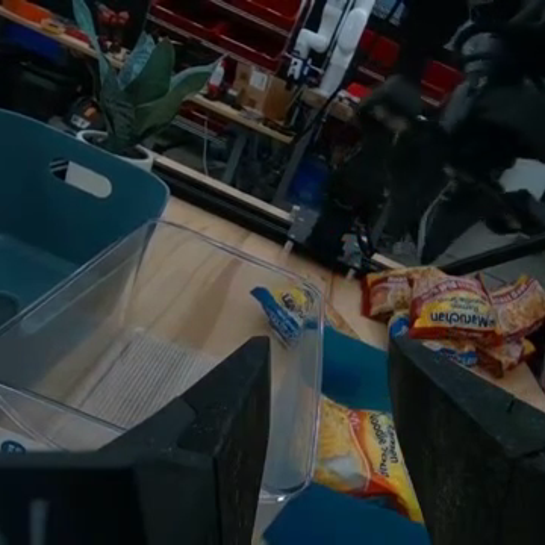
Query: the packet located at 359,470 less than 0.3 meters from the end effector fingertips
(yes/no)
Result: Yes
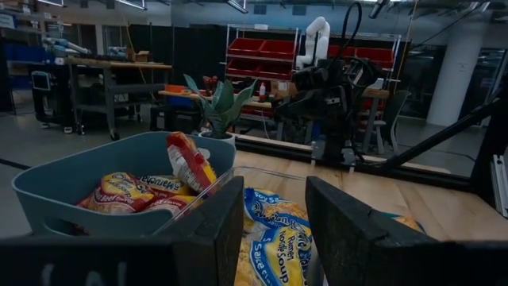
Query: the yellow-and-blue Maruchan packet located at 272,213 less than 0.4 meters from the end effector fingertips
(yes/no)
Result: Yes
